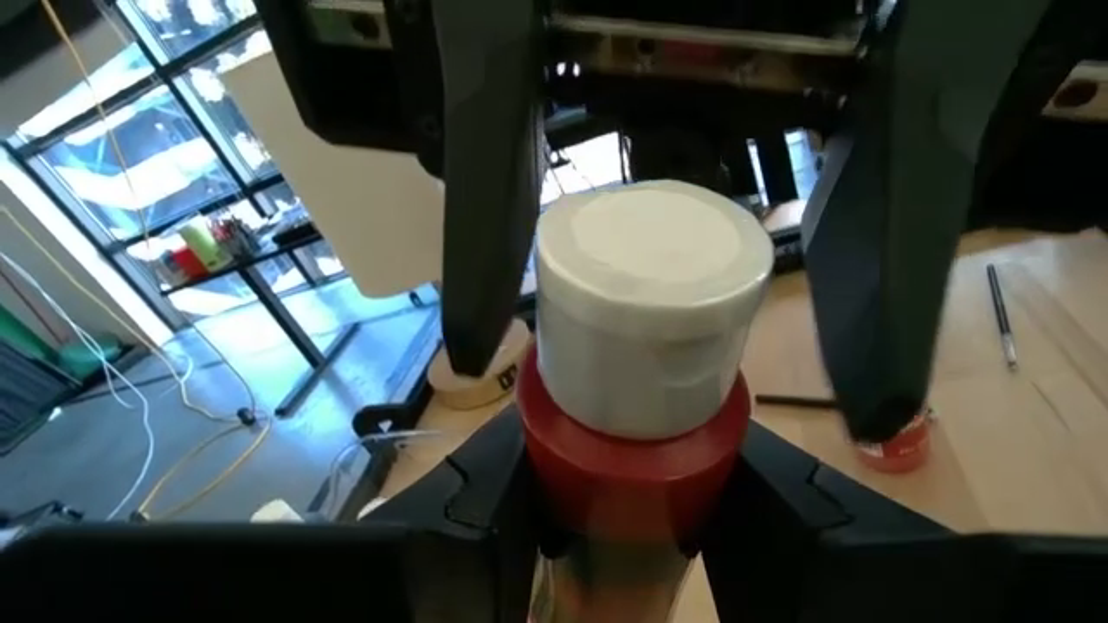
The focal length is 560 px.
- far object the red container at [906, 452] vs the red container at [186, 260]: the red container at [186, 260]
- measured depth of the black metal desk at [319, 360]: 301 cm
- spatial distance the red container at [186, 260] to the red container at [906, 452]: 270 cm
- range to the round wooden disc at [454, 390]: 65 cm
